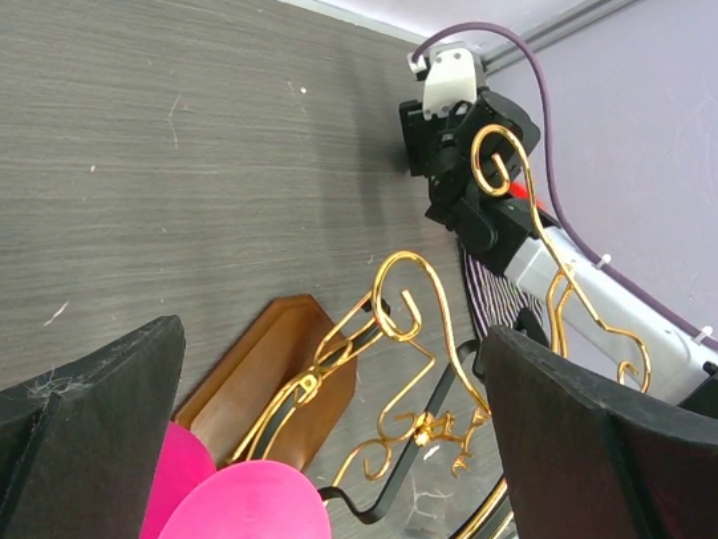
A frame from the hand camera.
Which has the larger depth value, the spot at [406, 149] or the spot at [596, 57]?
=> spot at [596, 57]
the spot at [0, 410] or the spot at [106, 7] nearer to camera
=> spot at [0, 410]
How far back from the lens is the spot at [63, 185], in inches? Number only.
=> 15.9
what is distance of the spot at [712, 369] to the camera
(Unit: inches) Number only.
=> 16.0
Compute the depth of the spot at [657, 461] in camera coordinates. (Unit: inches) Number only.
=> 2.7
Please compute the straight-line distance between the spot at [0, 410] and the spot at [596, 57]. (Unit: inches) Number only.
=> 35.2
